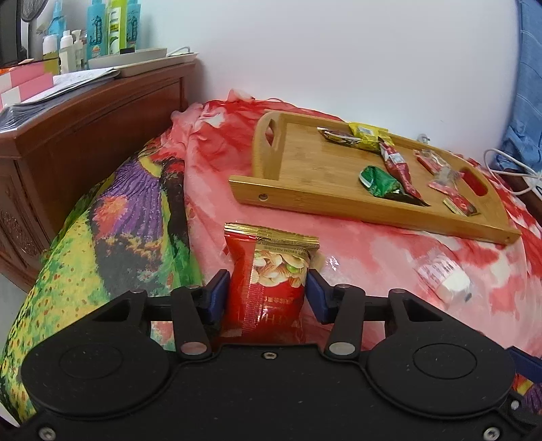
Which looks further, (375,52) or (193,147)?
(375,52)

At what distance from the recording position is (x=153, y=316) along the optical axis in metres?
0.088

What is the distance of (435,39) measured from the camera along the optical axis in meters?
0.431

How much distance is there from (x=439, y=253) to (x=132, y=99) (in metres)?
0.451

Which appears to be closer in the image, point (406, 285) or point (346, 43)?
point (406, 285)

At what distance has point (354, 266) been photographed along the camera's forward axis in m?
0.191

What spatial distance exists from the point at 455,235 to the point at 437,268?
0.271 feet

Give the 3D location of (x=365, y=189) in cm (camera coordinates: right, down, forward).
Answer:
(10.7, -2.8, 26.8)

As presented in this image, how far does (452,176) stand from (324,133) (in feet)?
0.686

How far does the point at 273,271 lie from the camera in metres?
0.130

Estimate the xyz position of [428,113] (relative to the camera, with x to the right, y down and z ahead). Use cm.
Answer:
(44.3, -27.8, 56.3)

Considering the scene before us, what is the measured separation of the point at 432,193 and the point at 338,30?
1.524ft

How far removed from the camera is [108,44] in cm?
39.0

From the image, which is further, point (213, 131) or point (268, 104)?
point (268, 104)

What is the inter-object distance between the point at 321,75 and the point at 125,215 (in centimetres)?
55.7

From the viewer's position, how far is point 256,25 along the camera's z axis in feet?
1.624

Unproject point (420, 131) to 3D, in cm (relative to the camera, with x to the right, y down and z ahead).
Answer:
(43.1, -23.3, 59.9)

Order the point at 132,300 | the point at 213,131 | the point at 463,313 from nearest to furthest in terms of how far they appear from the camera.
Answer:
1. the point at 132,300
2. the point at 463,313
3. the point at 213,131

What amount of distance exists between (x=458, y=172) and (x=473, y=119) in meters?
0.470

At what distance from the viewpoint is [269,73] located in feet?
1.878

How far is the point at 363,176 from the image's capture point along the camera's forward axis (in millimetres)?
268

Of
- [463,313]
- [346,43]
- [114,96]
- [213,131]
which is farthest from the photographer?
[346,43]

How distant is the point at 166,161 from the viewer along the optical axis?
0.286 metres
